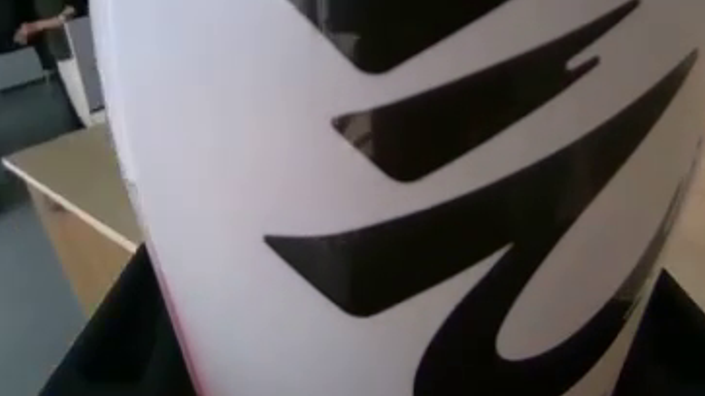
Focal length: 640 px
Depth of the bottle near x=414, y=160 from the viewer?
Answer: approximately 55 mm
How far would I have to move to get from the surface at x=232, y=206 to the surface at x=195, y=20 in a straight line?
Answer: approximately 17 mm
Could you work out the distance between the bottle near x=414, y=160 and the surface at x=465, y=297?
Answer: approximately 16 mm
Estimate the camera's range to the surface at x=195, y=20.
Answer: approximately 53 mm
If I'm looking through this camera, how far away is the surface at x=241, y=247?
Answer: approximately 62 mm
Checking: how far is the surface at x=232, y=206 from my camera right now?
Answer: approximately 60 mm
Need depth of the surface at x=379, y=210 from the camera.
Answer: approximately 57 mm
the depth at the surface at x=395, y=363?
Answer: approximately 66 mm
